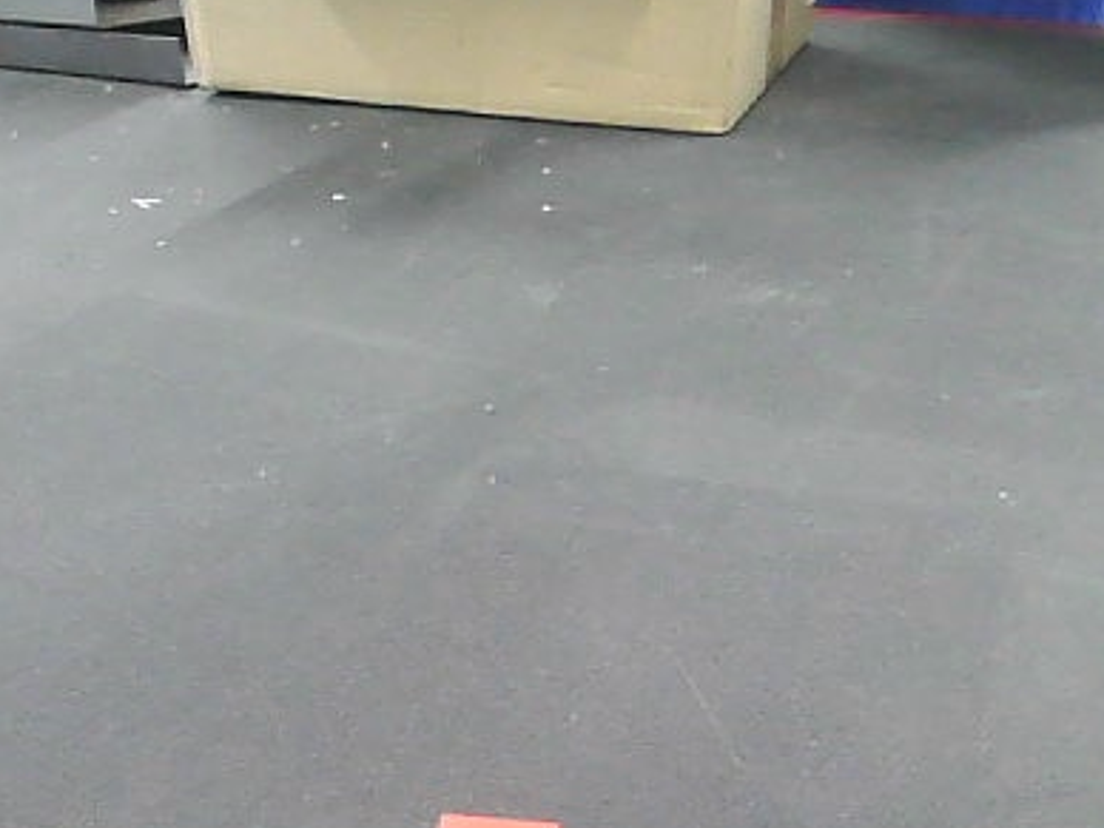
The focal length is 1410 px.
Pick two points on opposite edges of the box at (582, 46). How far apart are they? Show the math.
Actual span ≈ 46.9 cm
Endpoints: (192, 46), (798, 46)
Apparent span = 798 − 192 = 606 px
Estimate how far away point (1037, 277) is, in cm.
75.8
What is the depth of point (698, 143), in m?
0.971
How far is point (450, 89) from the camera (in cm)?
104.4
